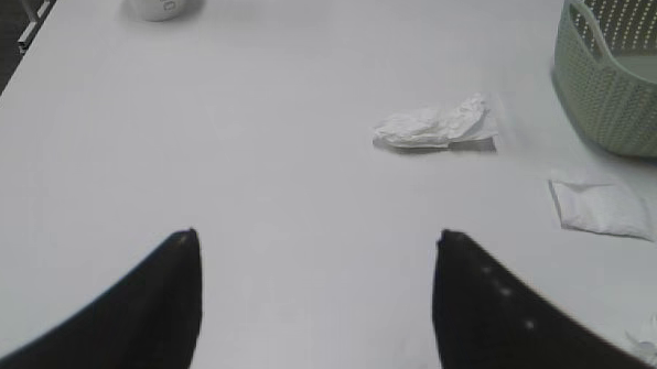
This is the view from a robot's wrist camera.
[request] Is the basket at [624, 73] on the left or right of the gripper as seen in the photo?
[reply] right
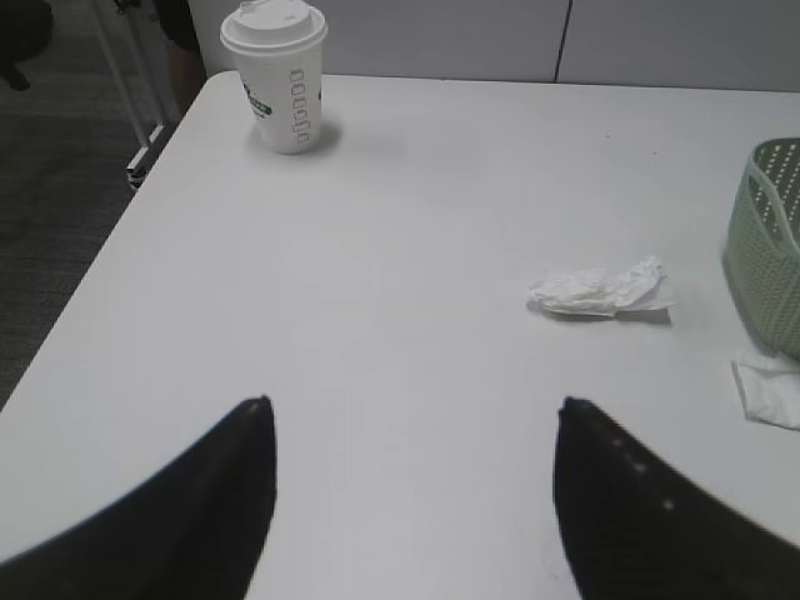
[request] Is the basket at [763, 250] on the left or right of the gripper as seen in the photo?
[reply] right
